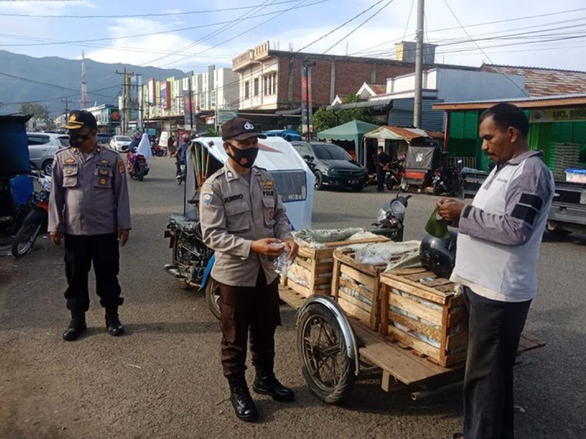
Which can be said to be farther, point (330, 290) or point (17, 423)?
point (330, 290)

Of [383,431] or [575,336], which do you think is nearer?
[383,431]

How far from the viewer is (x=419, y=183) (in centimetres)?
1824

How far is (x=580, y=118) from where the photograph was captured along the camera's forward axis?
13.8m

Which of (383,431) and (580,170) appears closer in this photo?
(383,431)

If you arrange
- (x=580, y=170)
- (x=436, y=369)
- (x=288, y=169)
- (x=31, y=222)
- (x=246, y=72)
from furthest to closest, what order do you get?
(x=246, y=72), (x=580, y=170), (x=31, y=222), (x=288, y=169), (x=436, y=369)

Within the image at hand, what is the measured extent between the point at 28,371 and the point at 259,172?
7.96 feet

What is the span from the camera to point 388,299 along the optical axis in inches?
131

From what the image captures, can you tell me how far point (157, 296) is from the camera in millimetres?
5811

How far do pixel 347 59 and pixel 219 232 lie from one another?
4002 cm

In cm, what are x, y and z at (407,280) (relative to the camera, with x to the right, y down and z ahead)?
(72, 38, 319)

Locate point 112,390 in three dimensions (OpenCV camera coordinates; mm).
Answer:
(-1304, 1234, 3665)

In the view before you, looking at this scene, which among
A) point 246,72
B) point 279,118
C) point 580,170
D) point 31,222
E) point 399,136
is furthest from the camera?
point 246,72

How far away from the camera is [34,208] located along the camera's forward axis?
7942 mm

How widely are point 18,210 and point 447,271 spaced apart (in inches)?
346

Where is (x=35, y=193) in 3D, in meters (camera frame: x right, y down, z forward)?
(-4.83, -0.49, 9.54)

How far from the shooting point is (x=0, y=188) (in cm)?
961

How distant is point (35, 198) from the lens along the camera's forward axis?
9.29 metres

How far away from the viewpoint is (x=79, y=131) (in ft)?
14.3

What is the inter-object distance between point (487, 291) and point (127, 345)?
3.17 metres

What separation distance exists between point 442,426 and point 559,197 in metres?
7.02

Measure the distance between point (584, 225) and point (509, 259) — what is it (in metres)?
7.14

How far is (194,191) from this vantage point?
6.58 meters
